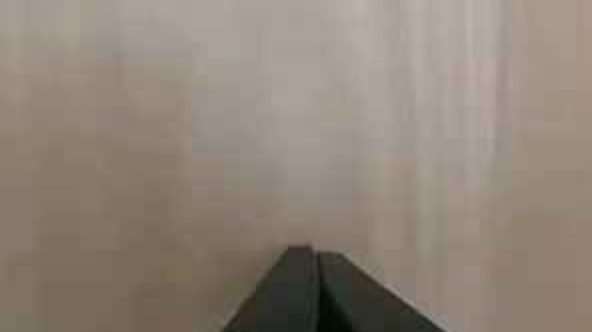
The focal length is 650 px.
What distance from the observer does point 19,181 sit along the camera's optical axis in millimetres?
91

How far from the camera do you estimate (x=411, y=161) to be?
112mm

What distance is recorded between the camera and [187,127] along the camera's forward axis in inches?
3.89

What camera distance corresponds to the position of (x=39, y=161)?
9.2 centimetres

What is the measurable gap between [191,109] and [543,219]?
6.8 cm

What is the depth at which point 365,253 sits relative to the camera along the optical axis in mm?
111

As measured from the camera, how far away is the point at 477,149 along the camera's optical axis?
0.116m

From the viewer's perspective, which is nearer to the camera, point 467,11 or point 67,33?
point 67,33

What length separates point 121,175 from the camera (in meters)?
0.096

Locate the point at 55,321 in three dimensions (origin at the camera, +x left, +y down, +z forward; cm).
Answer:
(3.6, 2.3, 9.4)

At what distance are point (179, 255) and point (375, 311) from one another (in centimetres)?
3.2

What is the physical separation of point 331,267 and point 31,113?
1.97 inches

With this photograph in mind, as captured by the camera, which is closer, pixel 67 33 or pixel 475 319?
pixel 67 33

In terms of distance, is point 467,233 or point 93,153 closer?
point 93,153

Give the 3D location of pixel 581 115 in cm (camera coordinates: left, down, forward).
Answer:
(-5.2, -0.9, 12.2)

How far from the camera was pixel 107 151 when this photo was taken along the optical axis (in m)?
0.095

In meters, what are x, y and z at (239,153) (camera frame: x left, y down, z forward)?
(0.009, -0.002, 0.102)

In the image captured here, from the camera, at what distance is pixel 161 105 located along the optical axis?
0.320 feet

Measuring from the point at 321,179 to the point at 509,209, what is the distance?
3.7cm

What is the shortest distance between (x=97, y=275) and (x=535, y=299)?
0.079 m

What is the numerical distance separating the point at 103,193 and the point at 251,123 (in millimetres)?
25
